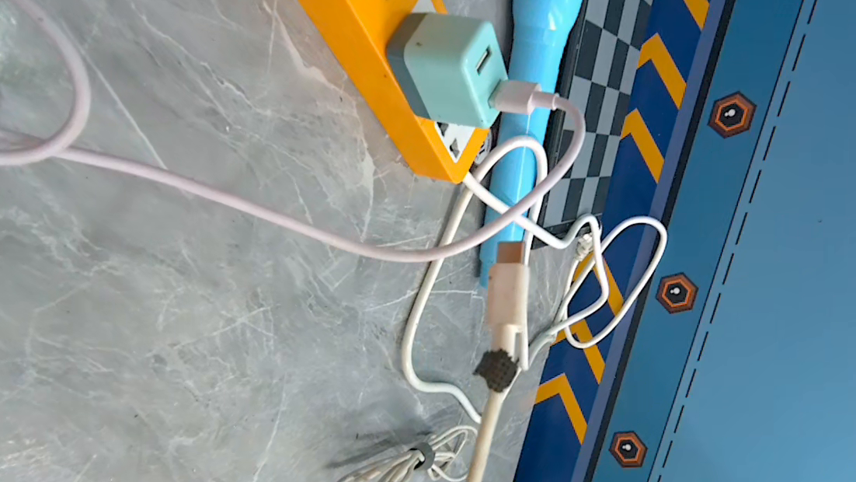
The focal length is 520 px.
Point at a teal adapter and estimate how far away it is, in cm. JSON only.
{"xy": [447, 64], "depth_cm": 21.9}
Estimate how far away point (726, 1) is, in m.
0.591
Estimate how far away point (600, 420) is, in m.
0.699
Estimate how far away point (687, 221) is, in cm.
62.6
